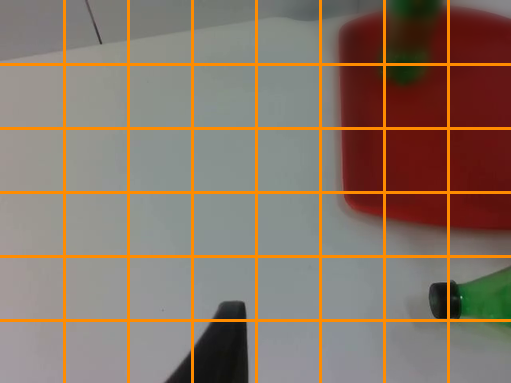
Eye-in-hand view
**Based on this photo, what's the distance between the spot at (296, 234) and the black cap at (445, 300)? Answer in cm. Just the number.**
14.9

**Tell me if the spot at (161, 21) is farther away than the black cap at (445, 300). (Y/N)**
Y

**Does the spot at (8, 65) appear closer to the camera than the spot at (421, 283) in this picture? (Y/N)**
N

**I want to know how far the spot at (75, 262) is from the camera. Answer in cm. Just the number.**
47.6

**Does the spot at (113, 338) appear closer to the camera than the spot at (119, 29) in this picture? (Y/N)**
Y

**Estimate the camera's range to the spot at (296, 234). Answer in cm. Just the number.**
48.3

